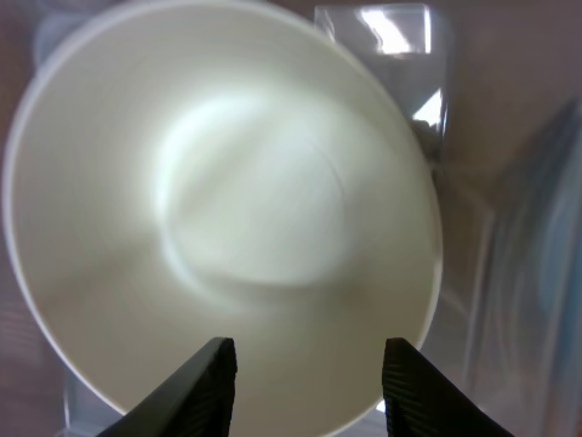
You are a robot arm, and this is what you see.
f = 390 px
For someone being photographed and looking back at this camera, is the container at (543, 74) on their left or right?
left

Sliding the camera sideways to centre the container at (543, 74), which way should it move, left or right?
right

